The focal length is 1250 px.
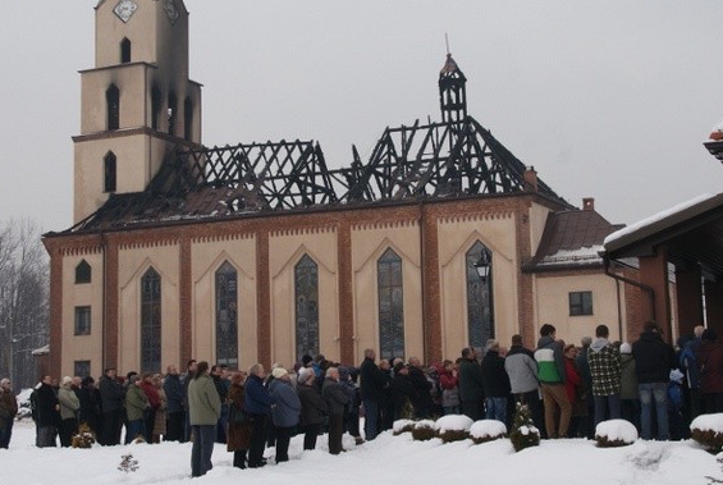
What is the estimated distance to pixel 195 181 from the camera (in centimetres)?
5040

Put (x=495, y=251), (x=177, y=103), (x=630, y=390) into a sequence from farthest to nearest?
(x=177, y=103), (x=495, y=251), (x=630, y=390)

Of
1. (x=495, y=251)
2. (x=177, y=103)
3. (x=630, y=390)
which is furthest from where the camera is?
(x=177, y=103)

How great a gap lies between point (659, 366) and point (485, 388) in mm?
3543

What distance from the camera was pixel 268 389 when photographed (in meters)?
18.2

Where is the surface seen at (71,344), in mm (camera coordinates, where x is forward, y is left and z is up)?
(48388, 11282, -3975)

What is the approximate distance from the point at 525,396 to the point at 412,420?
332 centimetres

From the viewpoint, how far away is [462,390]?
20439mm

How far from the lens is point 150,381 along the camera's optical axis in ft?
80.1

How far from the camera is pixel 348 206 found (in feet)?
145

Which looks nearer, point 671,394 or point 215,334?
point 671,394

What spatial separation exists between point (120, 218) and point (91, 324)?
4319mm

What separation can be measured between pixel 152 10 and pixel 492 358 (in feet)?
119

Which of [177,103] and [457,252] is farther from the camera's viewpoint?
[177,103]

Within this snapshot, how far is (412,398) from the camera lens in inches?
864

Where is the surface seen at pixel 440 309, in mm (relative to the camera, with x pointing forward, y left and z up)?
(42342, -2690, -2255)

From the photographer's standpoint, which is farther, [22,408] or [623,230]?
[22,408]

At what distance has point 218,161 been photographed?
5008 centimetres

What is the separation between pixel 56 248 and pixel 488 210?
1787cm

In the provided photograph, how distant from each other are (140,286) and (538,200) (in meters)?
15.7

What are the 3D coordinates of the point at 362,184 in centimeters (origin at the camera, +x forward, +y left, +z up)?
(4528, -5, 209)

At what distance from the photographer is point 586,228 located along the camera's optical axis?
4263 centimetres

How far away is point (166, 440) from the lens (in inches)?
922
